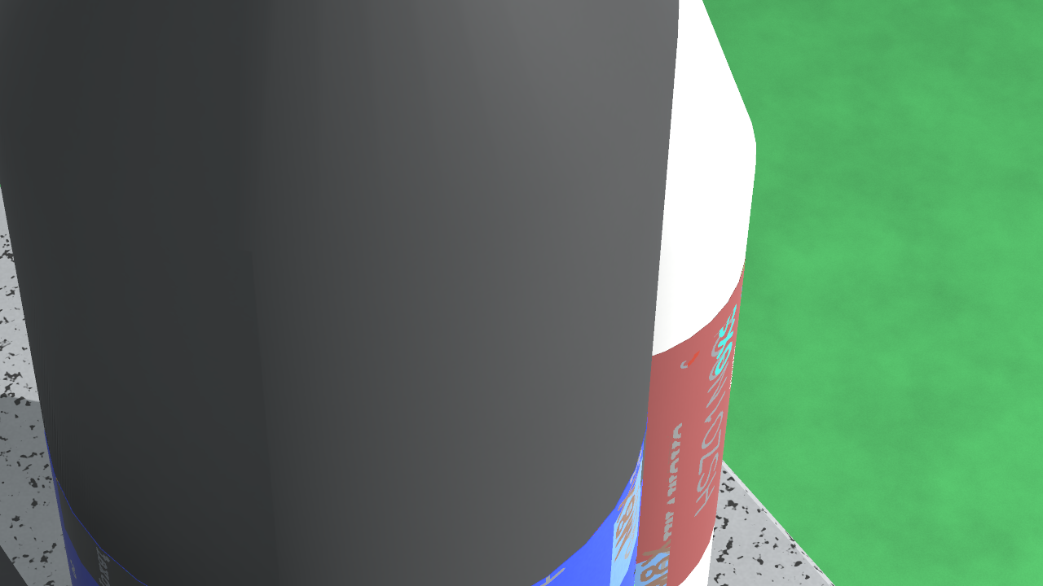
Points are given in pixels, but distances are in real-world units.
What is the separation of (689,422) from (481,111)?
177mm

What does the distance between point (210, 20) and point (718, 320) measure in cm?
17.8

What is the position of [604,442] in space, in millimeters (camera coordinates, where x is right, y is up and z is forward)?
(11, -20, 372)

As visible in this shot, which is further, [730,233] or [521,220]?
[730,233]

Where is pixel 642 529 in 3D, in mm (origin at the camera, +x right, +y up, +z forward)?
(22, -43, 497)

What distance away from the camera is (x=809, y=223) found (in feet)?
5.67

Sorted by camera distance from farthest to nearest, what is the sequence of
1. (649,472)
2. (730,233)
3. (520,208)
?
(649,472), (730,233), (520,208)

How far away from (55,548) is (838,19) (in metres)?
1.34

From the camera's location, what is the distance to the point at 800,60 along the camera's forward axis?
182.6cm

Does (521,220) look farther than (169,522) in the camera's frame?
No

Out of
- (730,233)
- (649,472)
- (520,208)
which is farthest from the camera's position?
(649,472)

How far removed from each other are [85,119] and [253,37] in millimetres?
25

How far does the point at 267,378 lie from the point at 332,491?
2.3 centimetres

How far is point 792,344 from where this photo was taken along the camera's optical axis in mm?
1661

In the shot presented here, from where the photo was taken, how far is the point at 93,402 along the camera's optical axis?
355 mm

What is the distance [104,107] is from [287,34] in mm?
25

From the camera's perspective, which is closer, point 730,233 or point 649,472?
point 730,233

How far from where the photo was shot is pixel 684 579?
52.1 centimetres

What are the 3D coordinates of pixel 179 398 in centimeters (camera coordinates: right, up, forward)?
(-4.2, -1.3, 34.1)

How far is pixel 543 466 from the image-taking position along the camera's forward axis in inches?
14.22

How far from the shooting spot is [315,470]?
0.35 meters

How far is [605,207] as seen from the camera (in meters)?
0.33

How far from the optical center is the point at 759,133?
5.841 ft
